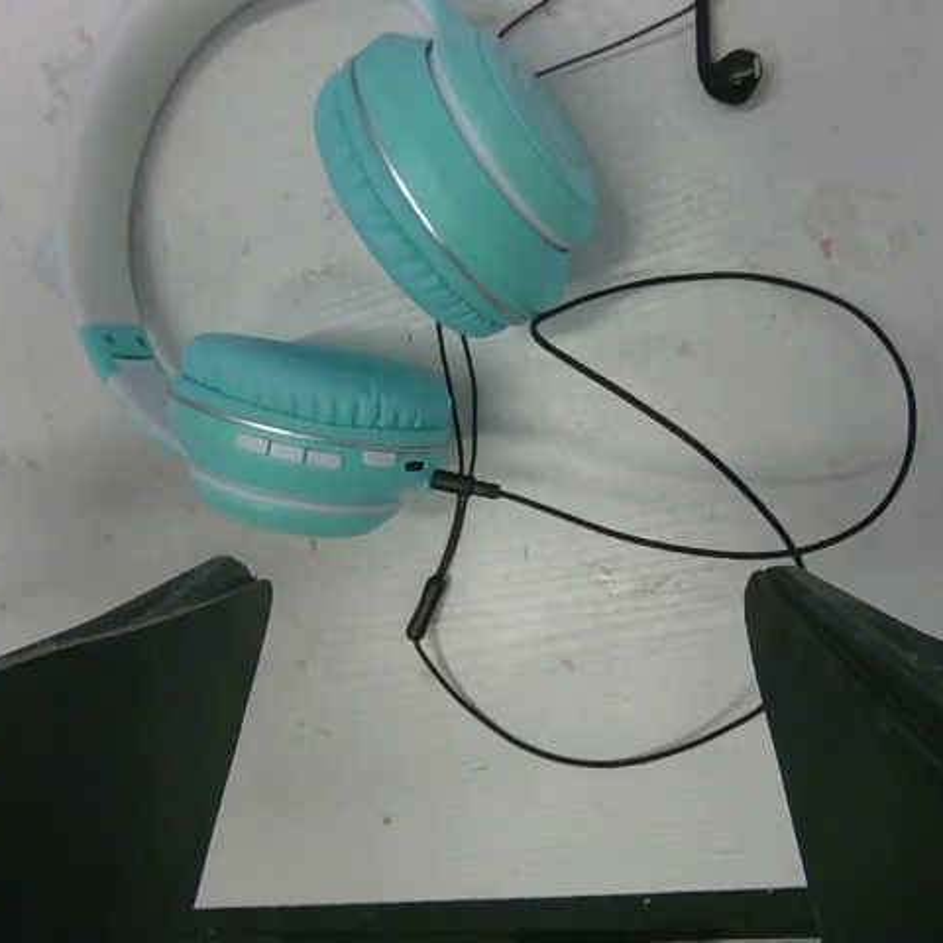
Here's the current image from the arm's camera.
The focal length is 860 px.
1. fingertips—the light teal over-ear headphones @ [301, 423] distance (mm)?
110mm
